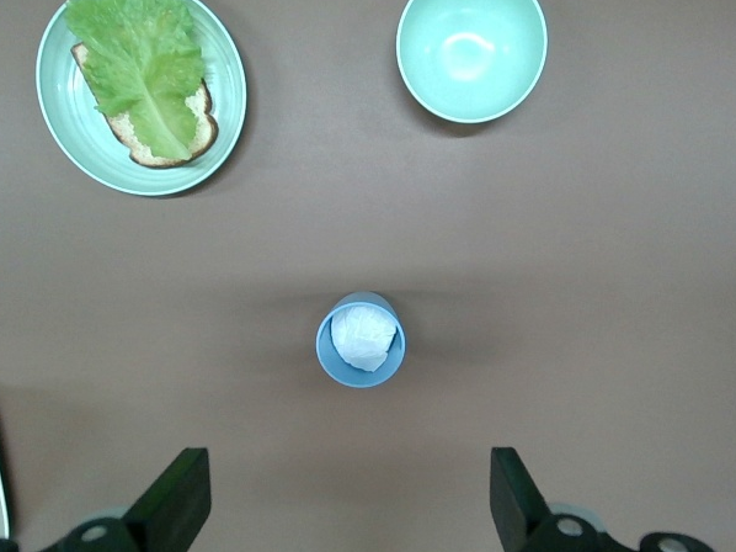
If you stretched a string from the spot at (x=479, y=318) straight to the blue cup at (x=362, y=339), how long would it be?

14.1 cm

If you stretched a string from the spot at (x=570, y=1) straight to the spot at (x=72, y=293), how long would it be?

60.3 cm

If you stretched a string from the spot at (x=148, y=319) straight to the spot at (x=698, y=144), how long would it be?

61.9 cm

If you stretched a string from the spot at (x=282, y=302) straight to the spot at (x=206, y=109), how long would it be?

21.1 cm

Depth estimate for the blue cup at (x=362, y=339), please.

46.7 cm

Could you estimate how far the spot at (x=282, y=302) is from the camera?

52.5 cm

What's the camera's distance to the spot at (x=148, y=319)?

53.1 cm

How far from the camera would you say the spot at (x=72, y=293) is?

52.7 cm

